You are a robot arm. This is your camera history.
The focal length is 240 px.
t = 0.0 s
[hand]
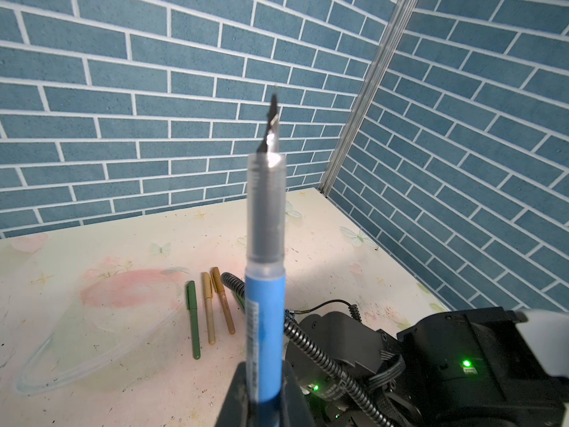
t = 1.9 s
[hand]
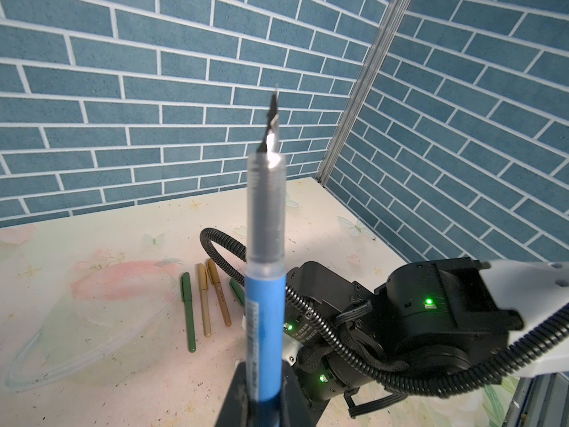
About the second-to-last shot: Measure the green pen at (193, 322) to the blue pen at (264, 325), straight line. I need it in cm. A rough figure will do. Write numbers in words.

thirty-nine centimetres

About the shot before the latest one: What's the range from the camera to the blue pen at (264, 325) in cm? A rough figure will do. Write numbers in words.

seven centimetres

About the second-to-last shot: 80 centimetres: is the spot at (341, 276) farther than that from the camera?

no

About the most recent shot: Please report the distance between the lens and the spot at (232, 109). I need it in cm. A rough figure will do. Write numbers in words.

fifty-six centimetres

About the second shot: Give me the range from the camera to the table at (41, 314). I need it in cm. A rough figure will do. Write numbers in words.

thirty-two centimetres

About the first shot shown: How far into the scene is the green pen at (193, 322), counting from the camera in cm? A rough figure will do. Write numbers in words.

thirty-nine centimetres

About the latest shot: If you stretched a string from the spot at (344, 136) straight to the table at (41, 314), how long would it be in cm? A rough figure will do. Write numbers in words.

eighty-six centimetres

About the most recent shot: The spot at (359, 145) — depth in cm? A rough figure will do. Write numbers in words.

eighty-three centimetres

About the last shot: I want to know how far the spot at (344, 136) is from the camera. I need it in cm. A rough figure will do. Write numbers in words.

eighty-five centimetres

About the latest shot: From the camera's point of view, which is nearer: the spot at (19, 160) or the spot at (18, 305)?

the spot at (18, 305)

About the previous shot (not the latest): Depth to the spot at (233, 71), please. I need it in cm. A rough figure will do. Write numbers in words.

fifty-one centimetres

